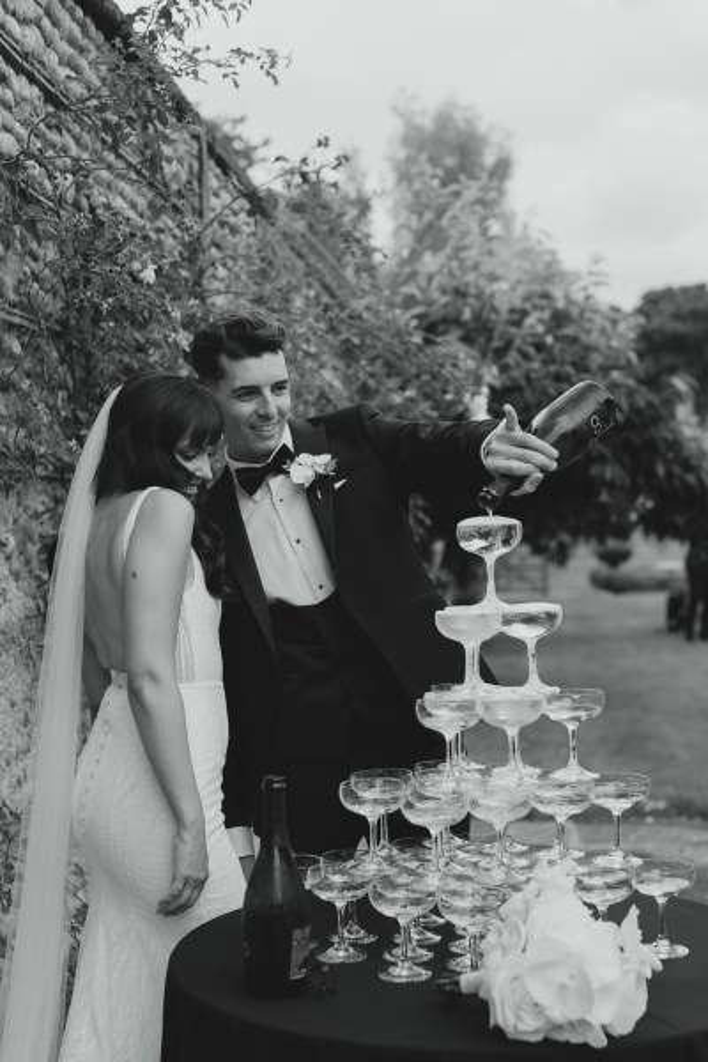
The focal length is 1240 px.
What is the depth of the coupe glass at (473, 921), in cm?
225.4
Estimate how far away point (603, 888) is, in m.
2.393
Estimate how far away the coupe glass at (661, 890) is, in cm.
239.1
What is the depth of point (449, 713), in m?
2.582
